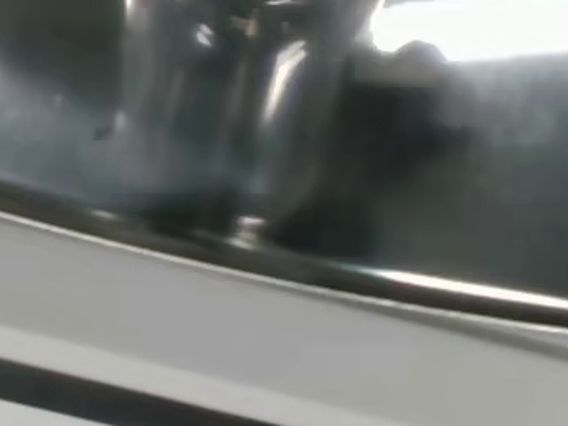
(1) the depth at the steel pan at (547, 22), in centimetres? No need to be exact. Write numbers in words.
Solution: eighteen centimetres
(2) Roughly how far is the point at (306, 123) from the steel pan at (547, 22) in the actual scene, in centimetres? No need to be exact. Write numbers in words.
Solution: five centimetres
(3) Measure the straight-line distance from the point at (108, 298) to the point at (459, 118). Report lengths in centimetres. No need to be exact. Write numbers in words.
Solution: seven centimetres
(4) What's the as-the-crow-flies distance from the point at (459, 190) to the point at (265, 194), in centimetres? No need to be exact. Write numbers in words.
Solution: three centimetres
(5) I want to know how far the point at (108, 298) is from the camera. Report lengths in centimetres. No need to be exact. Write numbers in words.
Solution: sixteen centimetres
